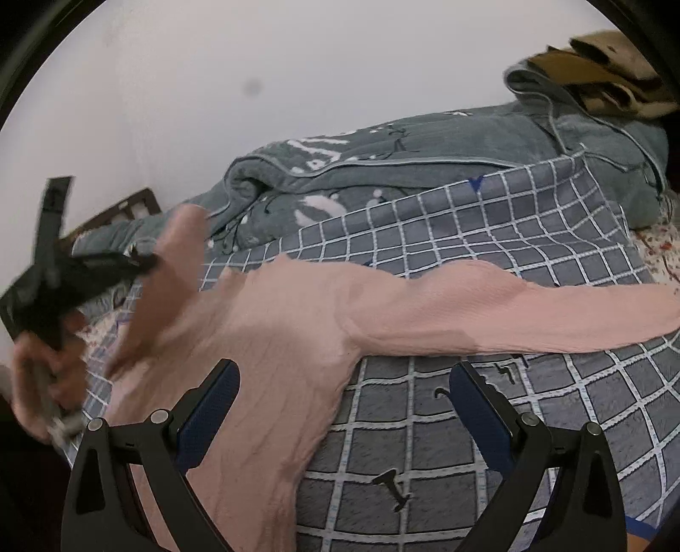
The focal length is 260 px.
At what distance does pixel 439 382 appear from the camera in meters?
0.17

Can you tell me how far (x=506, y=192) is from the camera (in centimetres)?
29.3

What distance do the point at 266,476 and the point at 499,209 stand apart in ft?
1.30

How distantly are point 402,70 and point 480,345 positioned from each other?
0.76 metres

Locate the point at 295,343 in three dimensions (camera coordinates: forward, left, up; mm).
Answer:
(249, 48, -53)

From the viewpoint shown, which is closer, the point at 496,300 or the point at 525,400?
the point at 525,400

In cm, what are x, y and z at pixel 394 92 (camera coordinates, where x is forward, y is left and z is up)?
(58.4, -14.0, 56.3)

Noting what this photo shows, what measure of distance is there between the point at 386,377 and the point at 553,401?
0.412 feet

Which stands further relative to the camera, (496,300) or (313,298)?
(313,298)

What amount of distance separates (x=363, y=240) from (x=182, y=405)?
358 millimetres

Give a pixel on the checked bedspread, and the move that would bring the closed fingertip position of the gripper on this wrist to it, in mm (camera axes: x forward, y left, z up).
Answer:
(488,237), offset (184, -194, 107)

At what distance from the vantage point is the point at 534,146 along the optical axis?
0.29 m

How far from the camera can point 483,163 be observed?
1.059 feet

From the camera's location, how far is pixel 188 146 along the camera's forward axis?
2.707 ft

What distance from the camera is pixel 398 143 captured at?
41.8 cm

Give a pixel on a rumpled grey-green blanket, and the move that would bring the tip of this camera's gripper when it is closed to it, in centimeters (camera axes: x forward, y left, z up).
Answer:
(425, 144), offset (25.6, -13.6, 28.6)

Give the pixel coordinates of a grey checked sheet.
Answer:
[467, 221]

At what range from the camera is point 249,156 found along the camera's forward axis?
1.517ft

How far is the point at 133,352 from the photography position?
0.28 meters

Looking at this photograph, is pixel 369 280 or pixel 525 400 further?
pixel 369 280

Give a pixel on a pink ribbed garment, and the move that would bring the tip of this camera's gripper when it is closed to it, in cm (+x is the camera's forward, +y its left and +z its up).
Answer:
(290, 331), offset (13.9, 5.9, -0.8)
